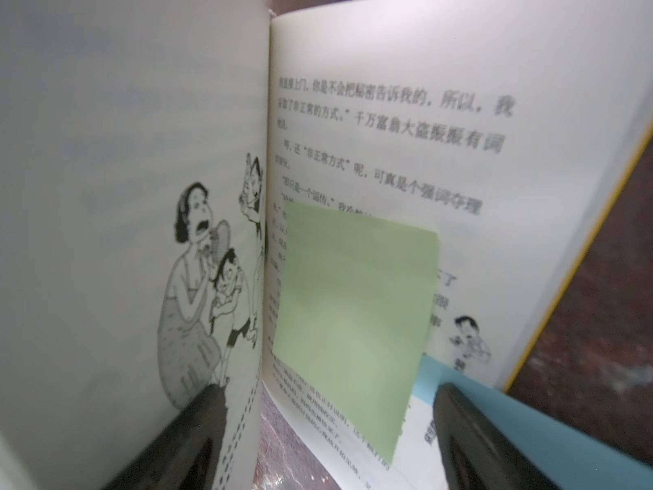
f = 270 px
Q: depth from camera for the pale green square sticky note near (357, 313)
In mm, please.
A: about 112 millimeters
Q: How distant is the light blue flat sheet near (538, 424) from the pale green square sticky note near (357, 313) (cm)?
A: about 6.3 centimeters
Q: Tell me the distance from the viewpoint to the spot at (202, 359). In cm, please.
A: about 9.2 centimeters
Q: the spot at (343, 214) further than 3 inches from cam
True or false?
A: true
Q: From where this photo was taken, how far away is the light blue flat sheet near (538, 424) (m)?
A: about 0.079 meters
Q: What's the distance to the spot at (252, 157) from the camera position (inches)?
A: about 4.2 inches
